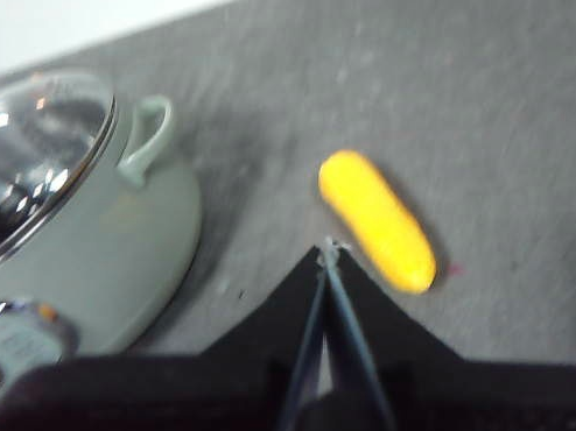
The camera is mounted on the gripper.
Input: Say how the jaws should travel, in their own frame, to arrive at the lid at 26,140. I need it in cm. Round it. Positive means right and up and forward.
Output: (-26, -8, 31)
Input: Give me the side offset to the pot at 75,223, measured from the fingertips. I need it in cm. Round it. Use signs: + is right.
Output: -16
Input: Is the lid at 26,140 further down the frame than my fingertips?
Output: Nope
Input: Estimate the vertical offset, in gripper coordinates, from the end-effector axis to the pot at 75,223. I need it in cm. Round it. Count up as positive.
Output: -9
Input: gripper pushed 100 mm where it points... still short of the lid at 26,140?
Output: Yep
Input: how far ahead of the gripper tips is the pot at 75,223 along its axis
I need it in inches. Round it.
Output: 7
